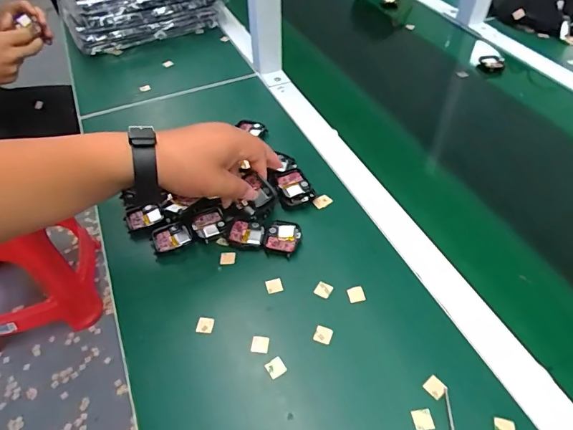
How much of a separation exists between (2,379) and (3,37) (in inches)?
35.16

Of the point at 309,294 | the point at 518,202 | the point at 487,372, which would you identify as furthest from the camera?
the point at 518,202

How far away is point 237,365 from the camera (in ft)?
1.230

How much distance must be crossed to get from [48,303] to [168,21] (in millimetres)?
784

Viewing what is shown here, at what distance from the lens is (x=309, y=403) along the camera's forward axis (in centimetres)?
35.0

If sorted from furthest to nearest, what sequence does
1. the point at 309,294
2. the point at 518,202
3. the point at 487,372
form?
the point at 518,202 > the point at 309,294 > the point at 487,372

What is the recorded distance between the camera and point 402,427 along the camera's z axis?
335 millimetres

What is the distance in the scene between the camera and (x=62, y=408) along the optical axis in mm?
1041

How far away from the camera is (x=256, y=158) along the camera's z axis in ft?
1.421

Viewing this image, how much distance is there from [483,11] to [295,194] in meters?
0.622

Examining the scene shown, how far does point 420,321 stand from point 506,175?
815mm

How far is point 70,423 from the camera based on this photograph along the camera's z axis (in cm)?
101.8

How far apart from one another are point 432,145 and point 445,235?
271 mm

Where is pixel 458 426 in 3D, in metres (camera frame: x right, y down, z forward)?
(0.142, 0.174, 0.337)

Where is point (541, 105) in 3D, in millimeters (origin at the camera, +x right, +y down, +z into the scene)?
(582, -250, 935)

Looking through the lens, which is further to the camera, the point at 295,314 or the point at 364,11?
the point at 364,11

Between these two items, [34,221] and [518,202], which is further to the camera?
[518,202]

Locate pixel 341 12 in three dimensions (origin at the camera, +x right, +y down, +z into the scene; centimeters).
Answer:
(15.1, -55.9, 112.9)

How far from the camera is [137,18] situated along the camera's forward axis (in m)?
0.749

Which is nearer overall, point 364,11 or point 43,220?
point 43,220

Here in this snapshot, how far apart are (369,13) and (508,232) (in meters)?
0.704

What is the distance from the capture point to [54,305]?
1089 mm

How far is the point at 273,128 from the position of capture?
0.795 m
